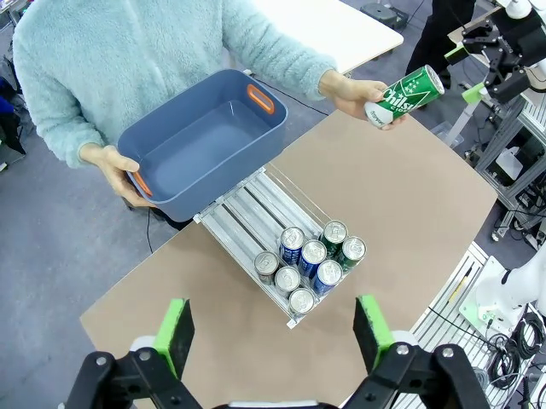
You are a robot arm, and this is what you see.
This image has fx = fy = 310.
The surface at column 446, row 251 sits 0.760 metres from the camera.
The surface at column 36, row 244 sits 1.626 metres from the camera.
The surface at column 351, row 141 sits 0.905 metres from the camera.
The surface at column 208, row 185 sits 0.501 metres from the camera.
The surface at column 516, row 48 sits 0.272 metres from the camera.
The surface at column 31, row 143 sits 2.007 metres from the camera.
